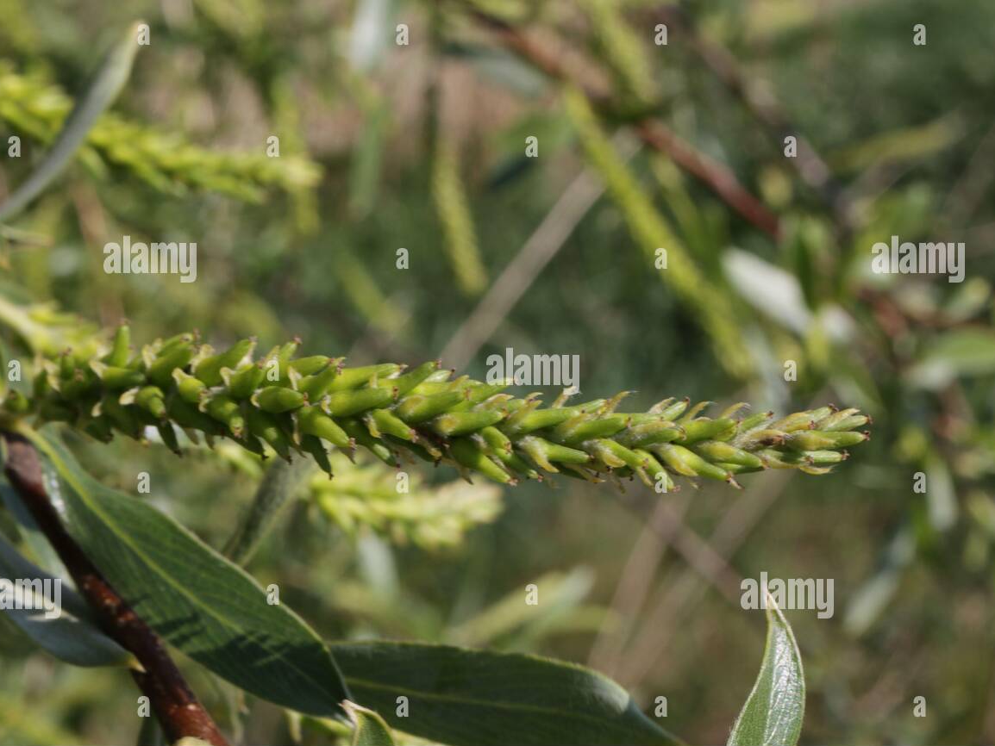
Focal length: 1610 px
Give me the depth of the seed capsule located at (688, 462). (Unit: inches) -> It's 3.6 inches away.
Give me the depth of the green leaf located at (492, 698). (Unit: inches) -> It's 4.5 inches away.
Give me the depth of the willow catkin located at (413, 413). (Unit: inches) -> It's 3.7 inches away.
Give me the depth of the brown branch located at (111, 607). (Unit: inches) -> It's 4.3 inches away.
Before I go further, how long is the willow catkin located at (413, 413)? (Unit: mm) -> Probably 50 millimetres.
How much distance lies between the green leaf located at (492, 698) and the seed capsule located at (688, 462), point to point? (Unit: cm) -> Straight line: 3.0 centimetres.
